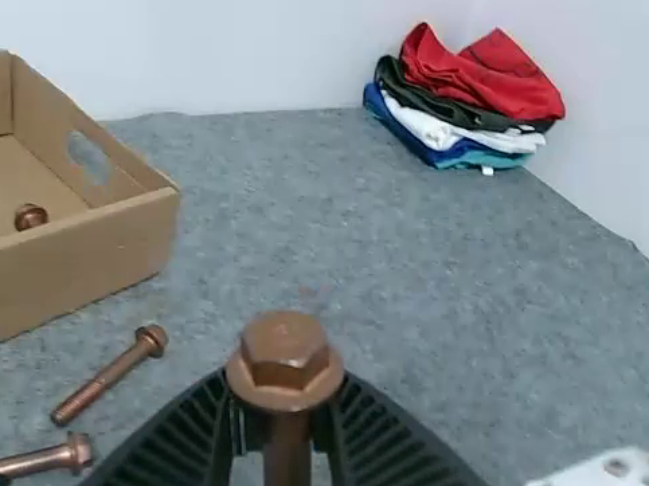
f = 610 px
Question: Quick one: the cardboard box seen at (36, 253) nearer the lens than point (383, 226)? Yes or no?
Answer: Yes

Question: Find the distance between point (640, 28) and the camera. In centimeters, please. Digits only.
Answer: 55.4

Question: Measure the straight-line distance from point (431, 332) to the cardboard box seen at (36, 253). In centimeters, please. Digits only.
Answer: 23.2

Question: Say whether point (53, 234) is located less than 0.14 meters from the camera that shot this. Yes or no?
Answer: No

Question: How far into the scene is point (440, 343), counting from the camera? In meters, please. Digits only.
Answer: 0.380

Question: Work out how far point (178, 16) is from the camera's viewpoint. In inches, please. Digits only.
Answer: 19.8

